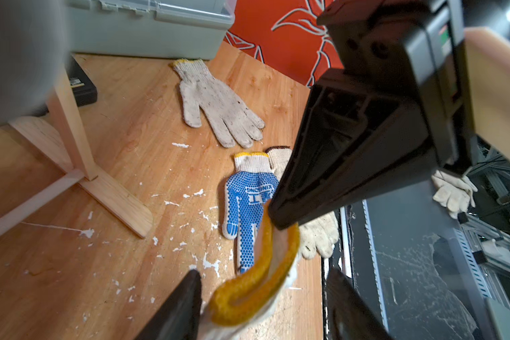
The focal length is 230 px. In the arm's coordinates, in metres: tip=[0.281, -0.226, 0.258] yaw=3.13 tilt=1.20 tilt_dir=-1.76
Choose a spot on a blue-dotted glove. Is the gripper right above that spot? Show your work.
Blue-dotted glove: at (250, 187)
Where the gripper would land: (262, 279)
Gap right in the picture ~ 0.081 m, after correcting for the viewing angle (in raw pixels, the point is left of the landing spot)
Gap up in the picture ~ 0.192 m
Picture right, in the arm's axes = (cos(yaw), sin(yaw)) = (cos(3.13), sin(3.13)) = (-1.000, 0.012)
Picture up, in the arm's axes = (-sin(yaw), cos(yaw)) = (-0.012, -1.000)
Move = gap right * picture right + gap up * picture up = 0.081 * (-1.000, 0.012) + 0.192 * (-0.012, -1.000) = (-0.083, -0.191) m
Target = tip + move = (0.281, -0.226) + (-0.083, -0.191) = (0.198, -0.417) m
Distance to move = sqrt((-0.083)**2 + (-0.191)**2) = 0.208 m
Lined up (within 0.02 m)? 0.208 >= 0.02, so no
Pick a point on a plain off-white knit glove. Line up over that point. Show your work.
Plain off-white knit glove: at (234, 121)
Where the gripper would land: (262, 279)
Gap right in the picture ~ 0.038 m, after correcting for the viewing angle (in raw pixels, the point is left of the landing spot)
Gap up in the picture ~ 0.327 m
Picture right, in the arm's axes = (cos(yaw), sin(yaw)) = (cos(3.13), sin(3.13)) = (-1.000, 0.012)
Picture up, in the arm's axes = (-sin(yaw), cos(yaw)) = (-0.012, -1.000)
Move = gap right * picture right + gap up * picture up = 0.038 * (-1.000, 0.012) + 0.327 * (-0.012, -1.000) = (-0.042, -0.327) m
Target = tip + move = (0.281, -0.226) + (-0.042, -0.327) = (0.239, -0.553) m
Distance to move = sqrt((-0.042)**2 + (-0.327)**2) = 0.330 m
Lined up to begin with (within 0.02 m)? 0.330 >= 0.02, so no
